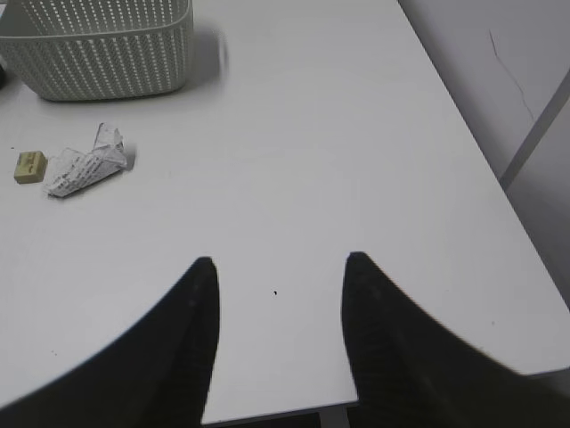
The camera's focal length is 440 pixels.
**Give the straight-line distance between the waste paper at (x=87, y=164) and the tool tip. Tell me briefly.**
I estimate 35.0 centimetres.

